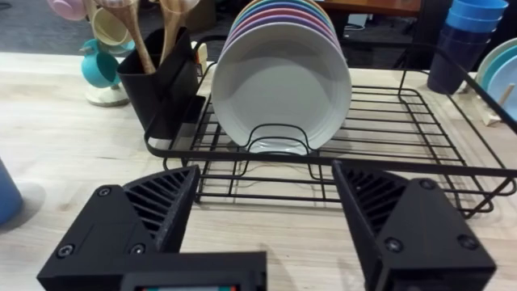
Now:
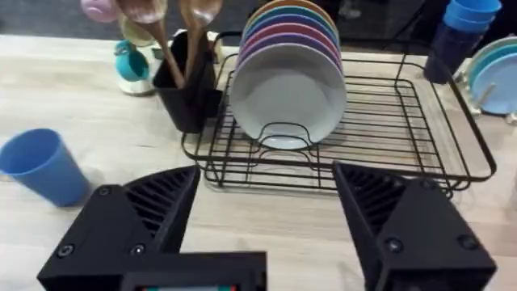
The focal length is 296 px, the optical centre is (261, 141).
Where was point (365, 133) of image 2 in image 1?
[372, 142]
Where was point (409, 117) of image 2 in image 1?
[420, 123]
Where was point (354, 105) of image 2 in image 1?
[357, 112]
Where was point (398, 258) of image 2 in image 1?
on the gripper
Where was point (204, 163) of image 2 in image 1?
hidden
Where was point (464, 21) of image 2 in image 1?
[470, 20]
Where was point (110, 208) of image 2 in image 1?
on the gripper
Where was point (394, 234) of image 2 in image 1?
on the gripper
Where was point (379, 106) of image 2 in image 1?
[384, 114]
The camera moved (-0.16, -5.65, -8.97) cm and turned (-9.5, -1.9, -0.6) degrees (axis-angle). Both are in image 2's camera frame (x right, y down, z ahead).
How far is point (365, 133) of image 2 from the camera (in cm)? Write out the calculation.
Match in image 1: (372, 142)
Lens distortion: small
With the camera's turn undone = (372, 142) rotated by (9.5, 1.9, 0.6) degrees = (385, 93)
Disparity in y = 93 − 133 = -40 px
Pixels from centre = 93 − 141 = -48 px
Depth = (focal length × move down − pixels from centre × move ahead) ÷ disparity = (296 × (-5.65) − (-48) × (-8.97)) ÷ (-40) = (-1672.4 − 430.56) ÷ (-40) = -2102.96 ÷ (-40) = 52.6 cm
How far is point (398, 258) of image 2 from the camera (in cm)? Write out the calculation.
Match in image 1: it moves with the camera, so can't triangulate
Estimated depth ≈ 10.6 cm
